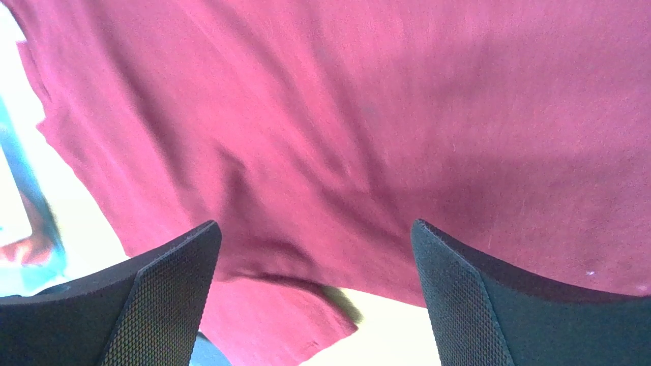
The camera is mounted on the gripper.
the point at (x=430, y=197) z distance from camera	168 mm
less depth (the point at (x=206, y=207) vs the point at (x=334, y=104))	the point at (x=334, y=104)
the point at (x=514, y=303) observed depth	68 mm
the point at (x=433, y=299) depth	122 mm
the point at (x=116, y=109) or the point at (x=409, y=161) farther away	the point at (x=116, y=109)
